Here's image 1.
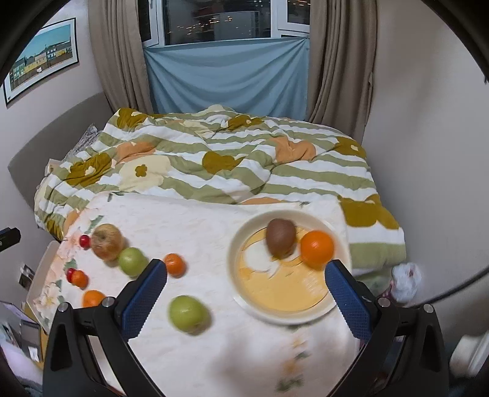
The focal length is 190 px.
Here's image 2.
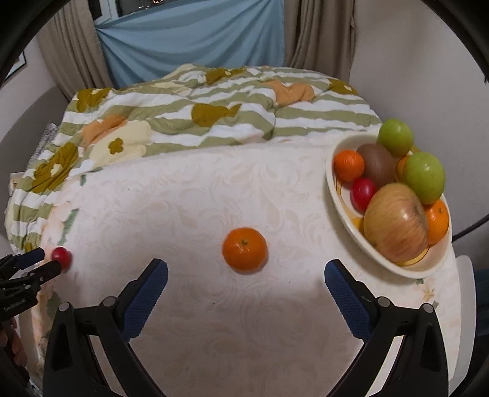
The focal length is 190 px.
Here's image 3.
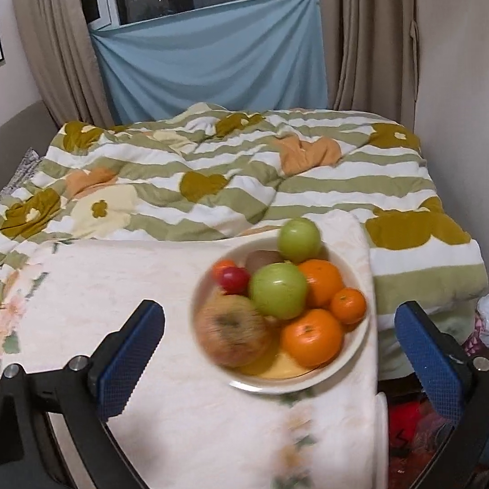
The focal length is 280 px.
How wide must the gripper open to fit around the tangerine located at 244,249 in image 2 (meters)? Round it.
I'd estimate 0.04 m.
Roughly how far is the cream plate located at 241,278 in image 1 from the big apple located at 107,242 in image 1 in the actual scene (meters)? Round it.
roughly 0.25 m
